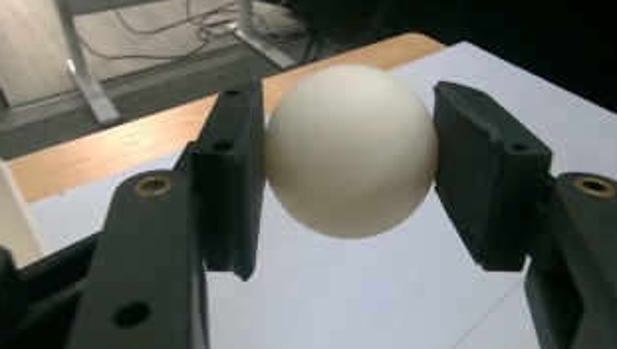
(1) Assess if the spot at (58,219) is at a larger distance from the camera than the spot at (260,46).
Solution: no
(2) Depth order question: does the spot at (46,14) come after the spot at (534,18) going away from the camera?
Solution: yes
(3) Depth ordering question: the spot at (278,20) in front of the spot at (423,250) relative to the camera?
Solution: no
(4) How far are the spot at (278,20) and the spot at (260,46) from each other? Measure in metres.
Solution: 0.4 m
